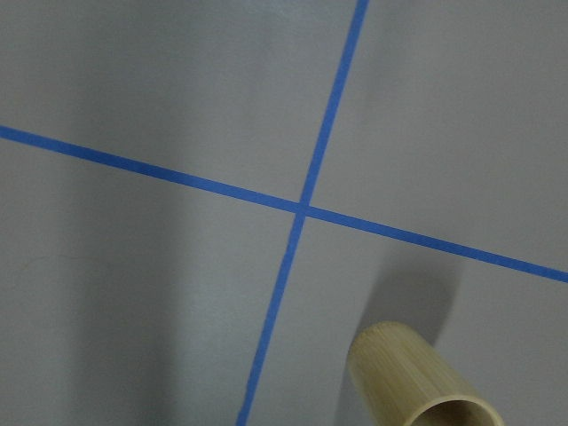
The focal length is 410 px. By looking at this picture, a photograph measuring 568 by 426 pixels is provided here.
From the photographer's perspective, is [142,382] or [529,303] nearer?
[142,382]

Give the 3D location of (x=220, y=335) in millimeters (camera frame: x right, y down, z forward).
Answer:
(-61, 117, 388)

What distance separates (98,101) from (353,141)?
22.5 cm

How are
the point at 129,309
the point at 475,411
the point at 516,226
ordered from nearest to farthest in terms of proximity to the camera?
the point at 475,411 < the point at 129,309 < the point at 516,226

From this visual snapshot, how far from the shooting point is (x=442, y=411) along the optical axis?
35.4cm

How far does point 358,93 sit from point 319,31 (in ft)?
0.208

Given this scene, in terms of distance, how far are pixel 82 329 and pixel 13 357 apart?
0.067 meters

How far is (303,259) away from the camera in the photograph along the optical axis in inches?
15.19

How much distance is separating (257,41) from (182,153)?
0.382 feet

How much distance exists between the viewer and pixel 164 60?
0.348 metres

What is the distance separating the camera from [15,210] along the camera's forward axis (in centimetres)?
35.4

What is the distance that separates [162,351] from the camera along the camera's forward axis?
0.385m

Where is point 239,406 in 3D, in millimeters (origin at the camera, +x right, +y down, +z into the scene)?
(-45, 190, 400)

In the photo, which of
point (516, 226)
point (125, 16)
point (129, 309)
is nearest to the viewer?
point (125, 16)

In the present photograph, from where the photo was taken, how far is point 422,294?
0.403 meters

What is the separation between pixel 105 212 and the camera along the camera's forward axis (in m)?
0.362

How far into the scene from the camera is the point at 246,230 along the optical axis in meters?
0.377

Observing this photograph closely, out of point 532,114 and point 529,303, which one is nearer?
point 532,114

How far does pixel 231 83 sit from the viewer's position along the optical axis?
0.356m

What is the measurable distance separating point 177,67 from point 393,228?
24.3 centimetres

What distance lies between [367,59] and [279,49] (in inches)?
3.13

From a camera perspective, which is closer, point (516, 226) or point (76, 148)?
point (76, 148)

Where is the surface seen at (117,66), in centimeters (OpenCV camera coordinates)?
(-14.1, -12.3, 34.5)
